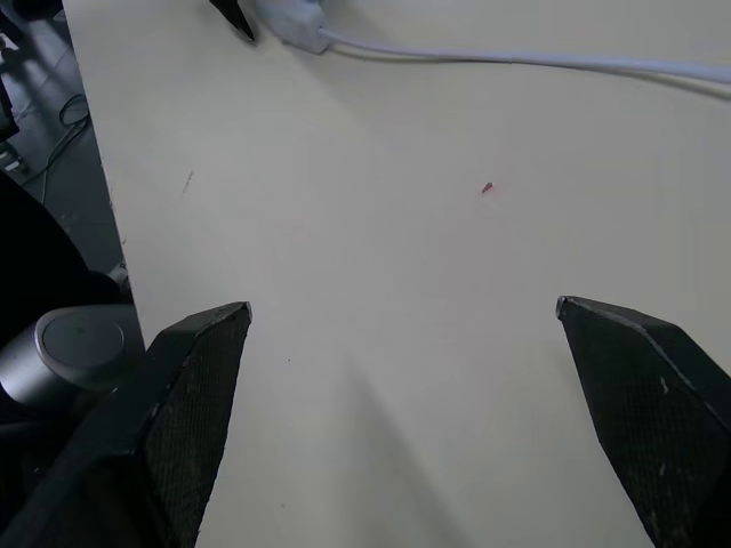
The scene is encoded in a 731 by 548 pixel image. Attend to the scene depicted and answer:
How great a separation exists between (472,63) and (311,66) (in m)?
0.10

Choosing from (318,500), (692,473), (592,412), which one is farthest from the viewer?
(318,500)

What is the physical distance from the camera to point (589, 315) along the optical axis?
0.295 ft

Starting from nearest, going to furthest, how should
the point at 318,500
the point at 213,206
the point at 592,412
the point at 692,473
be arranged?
the point at 692,473
the point at 592,412
the point at 318,500
the point at 213,206

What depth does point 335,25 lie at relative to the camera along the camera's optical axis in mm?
282

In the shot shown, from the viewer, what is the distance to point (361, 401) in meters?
0.16

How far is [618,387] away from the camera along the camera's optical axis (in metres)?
0.08

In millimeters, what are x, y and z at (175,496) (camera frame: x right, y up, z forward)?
(-26, -31, 63)

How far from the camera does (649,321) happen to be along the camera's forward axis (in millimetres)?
76

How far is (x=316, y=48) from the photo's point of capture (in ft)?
0.89

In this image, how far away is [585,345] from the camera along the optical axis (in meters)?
0.09

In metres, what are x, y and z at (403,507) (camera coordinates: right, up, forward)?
(0.014, -0.074, 0.142)

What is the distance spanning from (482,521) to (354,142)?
0.18m

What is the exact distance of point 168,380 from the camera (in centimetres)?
6.4

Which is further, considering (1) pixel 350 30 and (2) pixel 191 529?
(1) pixel 350 30

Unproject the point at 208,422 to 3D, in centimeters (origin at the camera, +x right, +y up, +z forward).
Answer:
(-2.5, -2.5, 7.5)

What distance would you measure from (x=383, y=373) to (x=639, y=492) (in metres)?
0.10

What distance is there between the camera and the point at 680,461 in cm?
6.3

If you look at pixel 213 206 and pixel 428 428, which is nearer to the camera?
pixel 428 428

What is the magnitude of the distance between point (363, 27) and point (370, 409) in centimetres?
23.0

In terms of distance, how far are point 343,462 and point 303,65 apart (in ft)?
0.75

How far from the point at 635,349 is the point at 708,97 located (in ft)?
0.60

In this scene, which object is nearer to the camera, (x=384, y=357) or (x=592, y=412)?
(x=592, y=412)
